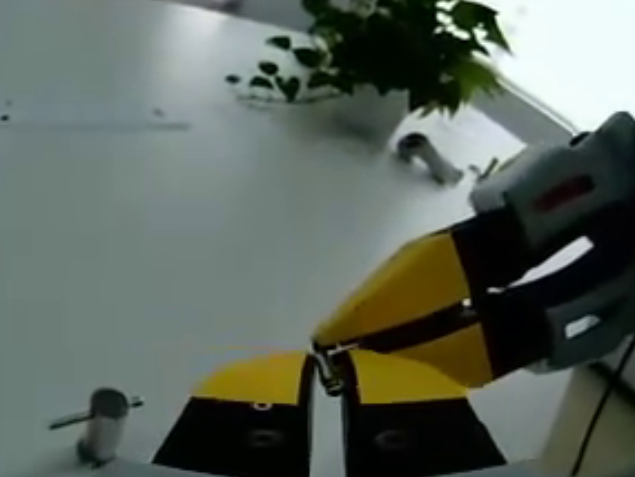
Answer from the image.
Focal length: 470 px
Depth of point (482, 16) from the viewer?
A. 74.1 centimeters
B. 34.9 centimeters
A. 74.1 centimeters
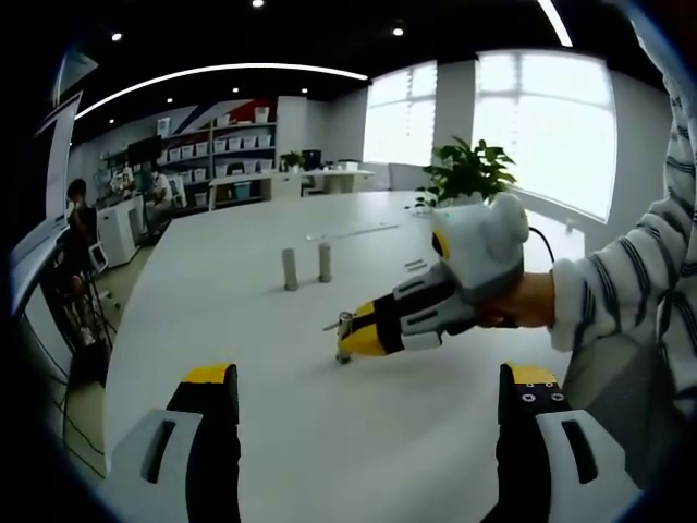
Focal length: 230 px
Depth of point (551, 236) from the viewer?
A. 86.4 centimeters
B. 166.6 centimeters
A. 86.4 centimeters
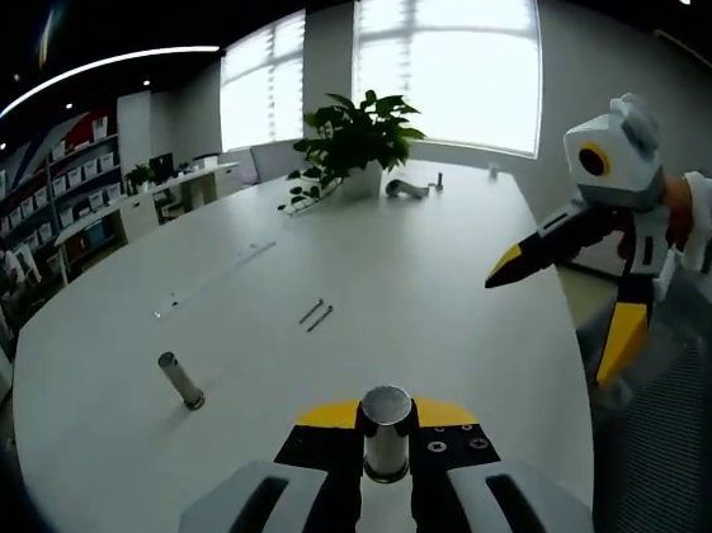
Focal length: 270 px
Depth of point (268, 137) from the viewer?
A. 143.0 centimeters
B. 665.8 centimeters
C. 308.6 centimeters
C. 308.6 centimeters
